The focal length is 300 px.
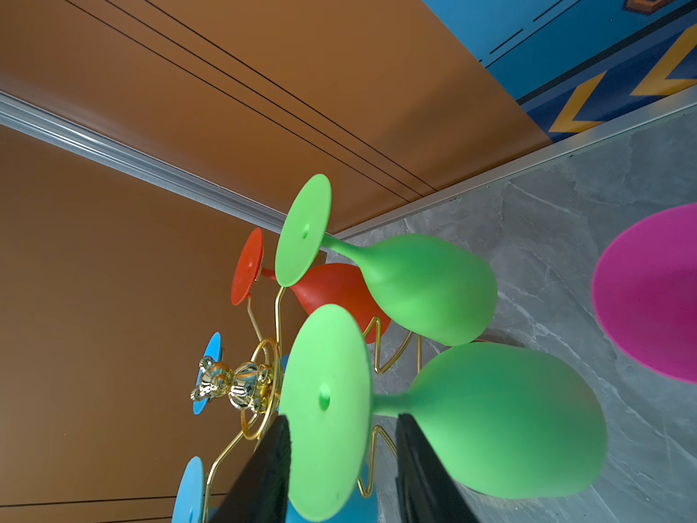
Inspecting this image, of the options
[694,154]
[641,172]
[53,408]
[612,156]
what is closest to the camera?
[694,154]

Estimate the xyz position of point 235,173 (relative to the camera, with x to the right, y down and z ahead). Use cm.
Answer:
(-25.4, -18.6, 67.1)

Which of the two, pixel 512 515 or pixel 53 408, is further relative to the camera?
pixel 53 408

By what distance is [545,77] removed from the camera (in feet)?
1.124

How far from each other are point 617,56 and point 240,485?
1.487ft

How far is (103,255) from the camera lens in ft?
2.050

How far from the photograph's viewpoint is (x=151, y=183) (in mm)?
690

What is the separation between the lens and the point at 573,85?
13.67 inches

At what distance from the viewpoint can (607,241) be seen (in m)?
0.326

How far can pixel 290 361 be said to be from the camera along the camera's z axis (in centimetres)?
15.4

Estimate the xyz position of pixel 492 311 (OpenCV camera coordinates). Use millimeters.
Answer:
(118, 38, 254)

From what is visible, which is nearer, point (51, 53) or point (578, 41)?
point (578, 41)

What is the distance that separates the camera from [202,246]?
737mm

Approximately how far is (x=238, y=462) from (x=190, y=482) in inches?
21.86

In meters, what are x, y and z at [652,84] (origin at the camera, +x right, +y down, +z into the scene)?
(0.325, -0.178, 0.329)

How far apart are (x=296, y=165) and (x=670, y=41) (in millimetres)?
512

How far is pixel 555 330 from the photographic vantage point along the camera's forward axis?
342mm

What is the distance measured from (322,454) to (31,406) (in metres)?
0.729

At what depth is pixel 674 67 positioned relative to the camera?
0.309m

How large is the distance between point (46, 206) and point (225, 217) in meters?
0.337

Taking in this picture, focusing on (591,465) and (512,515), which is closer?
(591,465)

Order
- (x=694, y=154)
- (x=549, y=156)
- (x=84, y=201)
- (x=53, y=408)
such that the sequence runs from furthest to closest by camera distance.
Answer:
(x=84, y=201) > (x=53, y=408) > (x=549, y=156) > (x=694, y=154)

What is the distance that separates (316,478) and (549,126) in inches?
18.44
